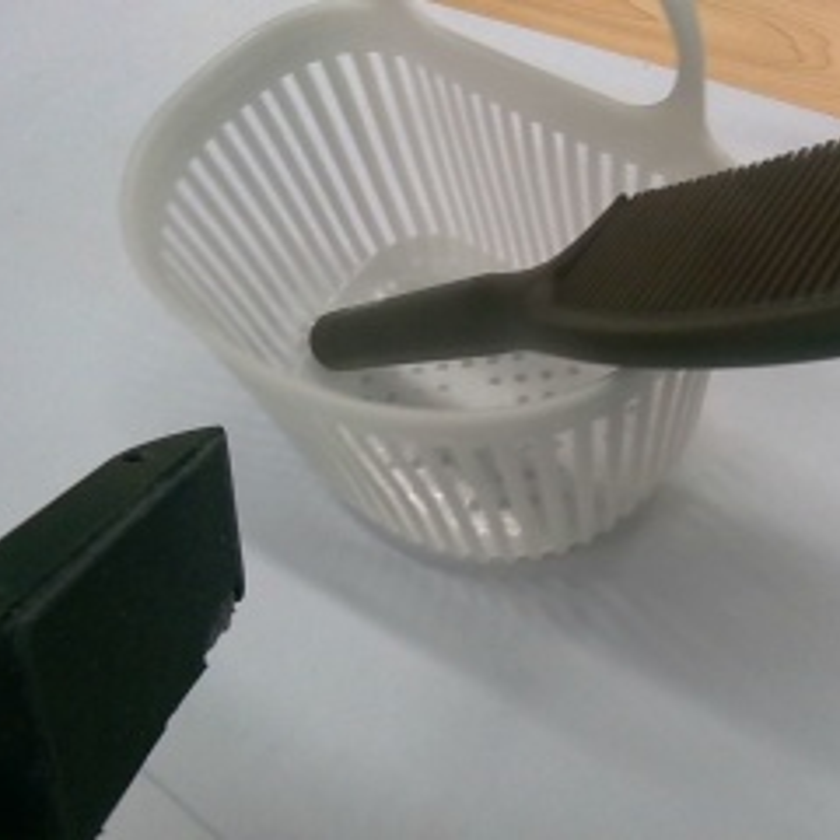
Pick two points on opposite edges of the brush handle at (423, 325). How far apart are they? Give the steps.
True size ≈ 1.6 cm
Opposite edges: (418, 293), (429, 359)
Apparent size = √((429 − 418)² + (359 − 293)²) = 67 px
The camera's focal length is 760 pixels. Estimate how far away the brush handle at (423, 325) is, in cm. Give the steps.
Depth = focal length × true size / apparent size = 760 × 1.6 / 67 = 18.1 cm
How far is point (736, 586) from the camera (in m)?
0.203
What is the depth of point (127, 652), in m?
0.070
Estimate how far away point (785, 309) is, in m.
0.099
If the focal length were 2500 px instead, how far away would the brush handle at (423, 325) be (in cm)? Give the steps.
Depth = focal length × true size / apparent size = 2500 × 1.6 / 67 = 59.7 cm
